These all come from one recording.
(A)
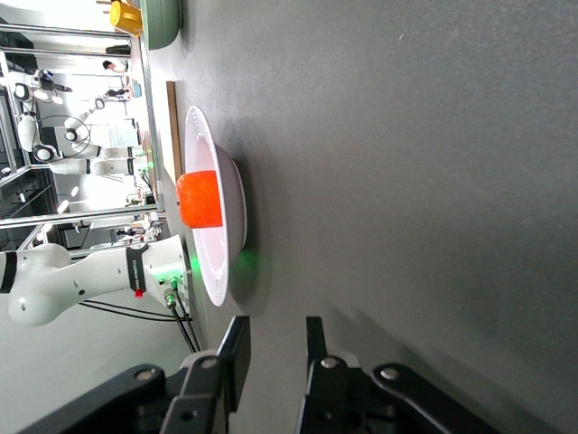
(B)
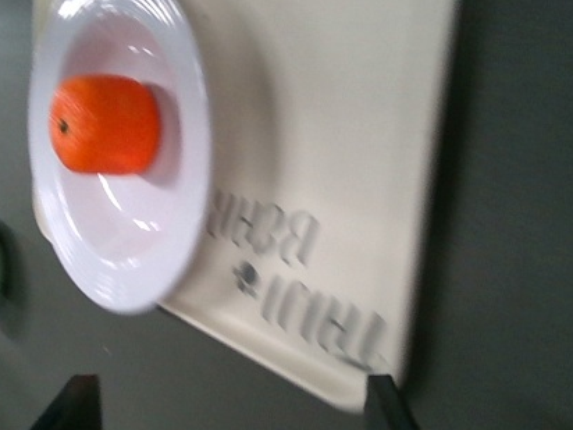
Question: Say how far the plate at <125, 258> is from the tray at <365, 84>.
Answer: 7.7 inches.

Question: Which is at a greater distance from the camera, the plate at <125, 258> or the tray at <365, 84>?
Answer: The plate.

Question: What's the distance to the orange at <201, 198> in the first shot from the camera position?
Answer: 14.1 inches.

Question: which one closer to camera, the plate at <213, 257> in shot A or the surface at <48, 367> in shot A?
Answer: The plate at <213, 257> in shot A.

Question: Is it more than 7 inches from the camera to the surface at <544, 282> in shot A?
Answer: No.

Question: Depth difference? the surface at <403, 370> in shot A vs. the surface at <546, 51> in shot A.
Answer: 0.9 inches.

